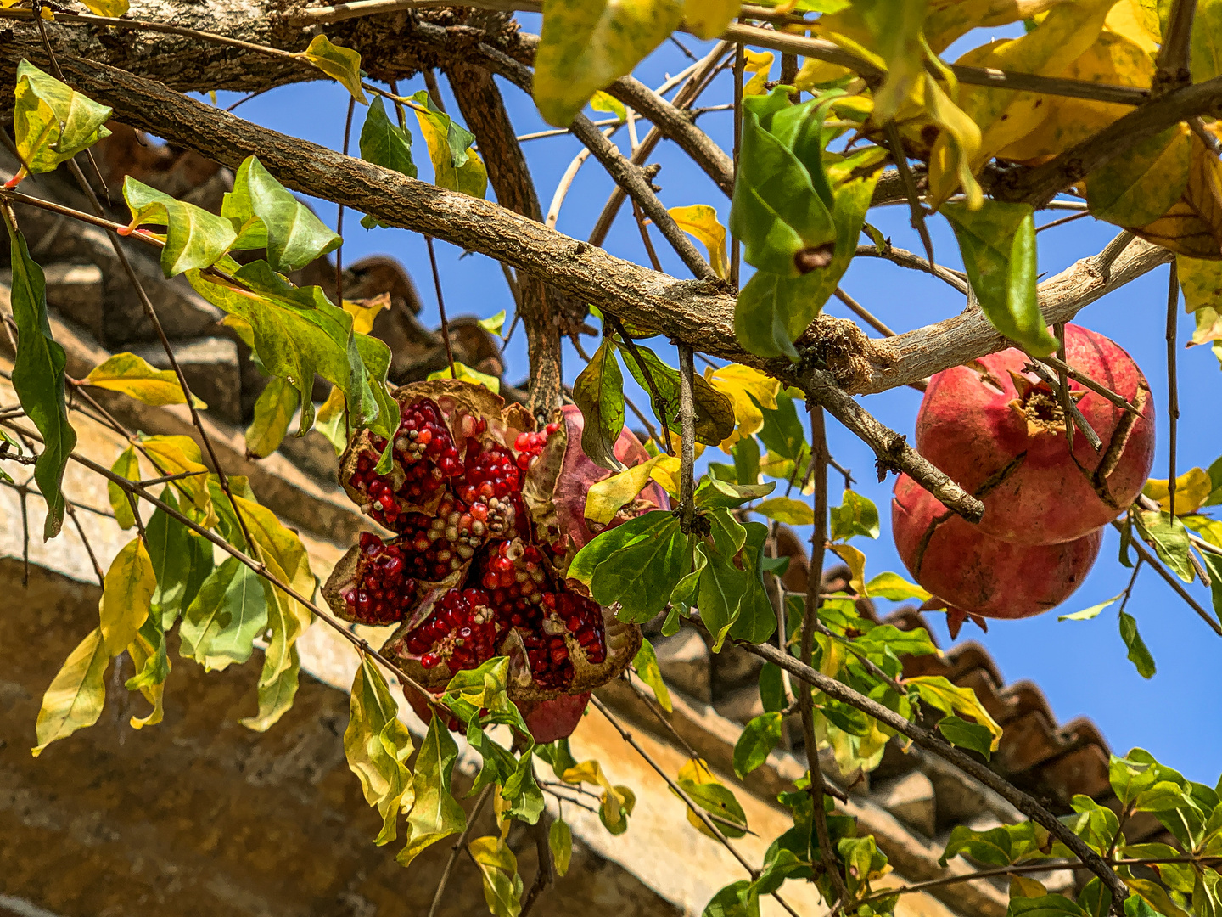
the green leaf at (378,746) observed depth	46.3 cm
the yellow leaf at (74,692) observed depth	51.9 cm
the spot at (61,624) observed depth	65.3 cm
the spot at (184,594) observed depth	54.2 cm
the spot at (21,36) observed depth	45.3 cm
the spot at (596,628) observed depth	49.6 cm
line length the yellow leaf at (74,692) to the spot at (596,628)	18.9 cm
